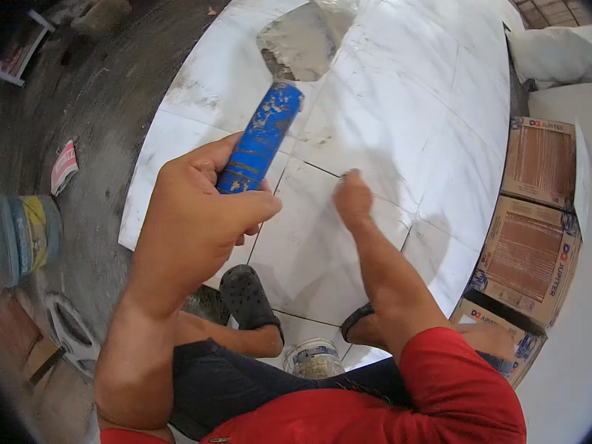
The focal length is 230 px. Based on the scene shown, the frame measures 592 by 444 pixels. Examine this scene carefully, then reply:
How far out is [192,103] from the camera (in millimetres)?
495

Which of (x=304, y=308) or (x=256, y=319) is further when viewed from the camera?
(x=304, y=308)

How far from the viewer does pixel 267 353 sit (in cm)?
47.9

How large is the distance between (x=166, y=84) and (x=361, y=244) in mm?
667

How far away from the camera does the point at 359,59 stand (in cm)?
52.1

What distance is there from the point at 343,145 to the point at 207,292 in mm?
557

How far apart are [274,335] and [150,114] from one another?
70.6 centimetres

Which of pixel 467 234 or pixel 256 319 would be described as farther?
pixel 467 234

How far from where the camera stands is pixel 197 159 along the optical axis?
0.473ft

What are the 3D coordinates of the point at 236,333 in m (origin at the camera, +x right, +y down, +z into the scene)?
(-0.116, 0.213, 0.395)

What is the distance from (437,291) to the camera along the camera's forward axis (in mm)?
664

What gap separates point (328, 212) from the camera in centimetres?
57.9

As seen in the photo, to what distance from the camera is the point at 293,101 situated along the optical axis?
16.0 cm

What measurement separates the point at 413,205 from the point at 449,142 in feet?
0.891

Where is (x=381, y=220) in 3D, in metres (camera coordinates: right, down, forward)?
(0.237, -0.005, 0.605)

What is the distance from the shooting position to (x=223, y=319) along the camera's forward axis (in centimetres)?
63.5

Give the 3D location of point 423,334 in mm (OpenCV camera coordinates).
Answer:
(147, 132, 213)

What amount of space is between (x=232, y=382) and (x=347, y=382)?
0.208m

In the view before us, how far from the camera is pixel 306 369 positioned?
52.3 cm

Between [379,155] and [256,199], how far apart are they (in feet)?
1.719
